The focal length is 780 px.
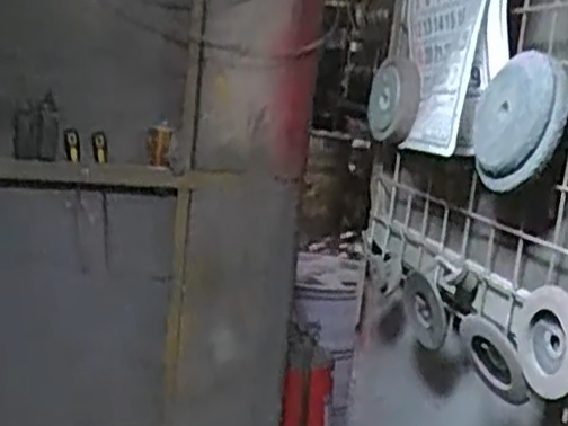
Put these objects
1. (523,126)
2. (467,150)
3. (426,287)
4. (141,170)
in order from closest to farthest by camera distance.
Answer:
(523,126) → (467,150) → (426,287) → (141,170)

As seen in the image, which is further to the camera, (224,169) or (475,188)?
(224,169)

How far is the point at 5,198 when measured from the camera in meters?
1.477

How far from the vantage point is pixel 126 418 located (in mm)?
1597

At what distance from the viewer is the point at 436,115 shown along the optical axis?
33.12 inches

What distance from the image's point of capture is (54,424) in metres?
1.577

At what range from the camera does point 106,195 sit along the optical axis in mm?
1534

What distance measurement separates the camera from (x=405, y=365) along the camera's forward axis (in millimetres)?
1051

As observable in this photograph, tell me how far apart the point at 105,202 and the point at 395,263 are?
2.419 feet

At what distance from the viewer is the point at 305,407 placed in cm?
170.1

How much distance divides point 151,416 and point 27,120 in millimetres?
642

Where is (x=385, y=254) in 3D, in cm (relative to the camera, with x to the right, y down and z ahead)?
(13.6, 5.5, 103.4)

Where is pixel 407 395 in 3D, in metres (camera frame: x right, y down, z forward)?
(0.165, 0.243, 1.038)

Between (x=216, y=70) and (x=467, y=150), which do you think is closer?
(x=467, y=150)

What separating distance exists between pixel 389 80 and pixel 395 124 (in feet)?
0.205

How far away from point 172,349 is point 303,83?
0.590 meters

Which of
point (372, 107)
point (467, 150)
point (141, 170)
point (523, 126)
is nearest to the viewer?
point (523, 126)

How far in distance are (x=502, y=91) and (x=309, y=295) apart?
1.750m

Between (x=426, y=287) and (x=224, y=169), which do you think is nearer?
(x=426, y=287)

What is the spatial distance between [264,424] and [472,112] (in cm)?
105.6

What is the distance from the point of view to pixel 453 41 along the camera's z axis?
890 millimetres

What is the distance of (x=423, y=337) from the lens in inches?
37.36

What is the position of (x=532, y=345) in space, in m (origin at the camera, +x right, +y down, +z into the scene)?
(0.226, 0.121, 0.706)
